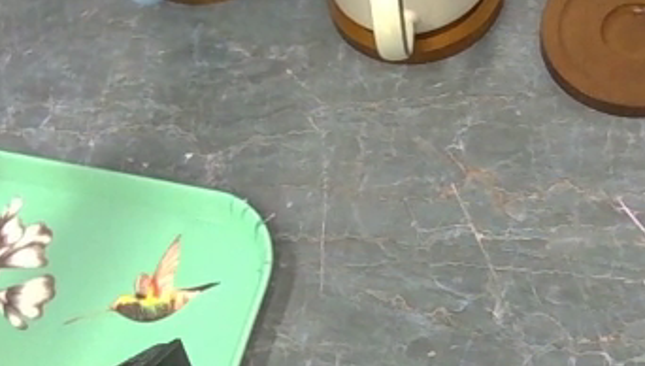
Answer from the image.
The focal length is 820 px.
Which object lies further away from the lens, the point at 638,248 or the point at 396,119? Answer: point at 396,119
Straight-line distance, the point at 396,119 to the point at 100,325? [millimetres] A rough figure will do. Number only. Answer: 198
In this picture, how far from the camera is the point at 95,246? [millimetres] A rough figure will do. Number only. Answer: 472
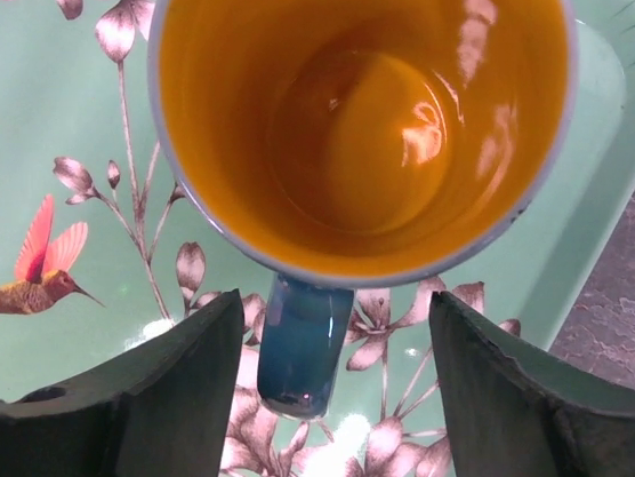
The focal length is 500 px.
Which object lies further away from the lens, the point at 288,339 or the point at 49,158? Answer: point at 49,158
Straight-line distance, the point at 423,349 to the point at 288,339? [millimetres] A rough figure will do. Number only. Answer: 116
In this picture, how far from the camera is the point at 423,349? [millimetres] A rough figure will do. Number only. Answer: 212
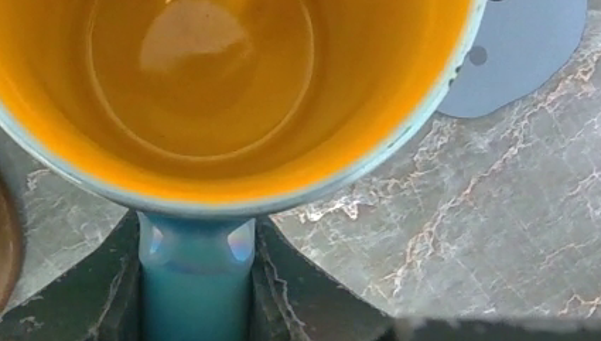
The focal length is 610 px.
Which object lies further away from the lens, the point at 526,60 or the point at 415,111? Answer: point at 526,60
Straight-line distance, the point at 92,156 to the point at 526,60? [millimetres] A rough figure will do. Number only. Answer: 188
In this picture, how far from the camera is the point at 314,323? [millimetres] A rough figure will do. Number only. Answer: 77
